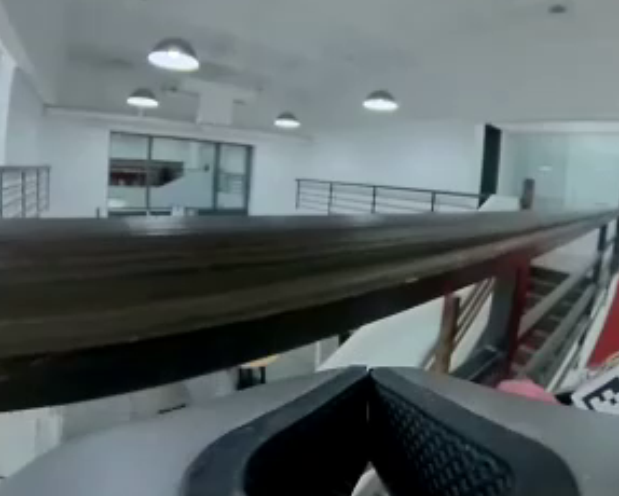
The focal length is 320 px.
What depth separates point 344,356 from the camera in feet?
9.04

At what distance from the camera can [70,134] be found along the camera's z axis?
20.271 feet

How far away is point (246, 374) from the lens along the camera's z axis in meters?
6.00

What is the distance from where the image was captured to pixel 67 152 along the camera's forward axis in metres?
6.25
